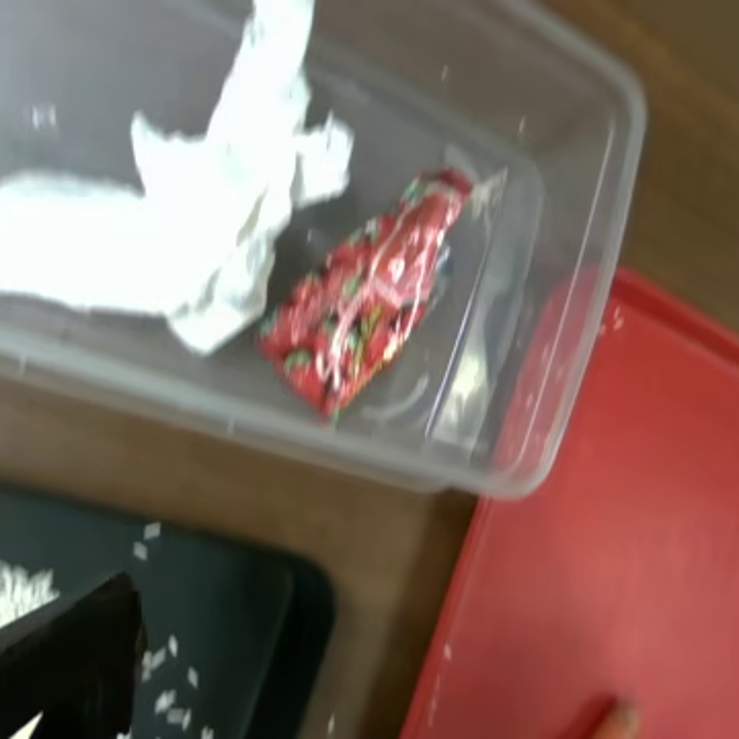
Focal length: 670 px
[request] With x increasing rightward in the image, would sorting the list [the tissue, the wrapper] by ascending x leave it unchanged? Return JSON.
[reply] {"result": "yes"}
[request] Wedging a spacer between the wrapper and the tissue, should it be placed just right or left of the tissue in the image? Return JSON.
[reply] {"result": "right"}
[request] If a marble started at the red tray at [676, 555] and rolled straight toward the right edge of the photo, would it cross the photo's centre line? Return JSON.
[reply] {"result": "no"}
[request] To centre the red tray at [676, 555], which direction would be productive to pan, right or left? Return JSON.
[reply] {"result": "right"}
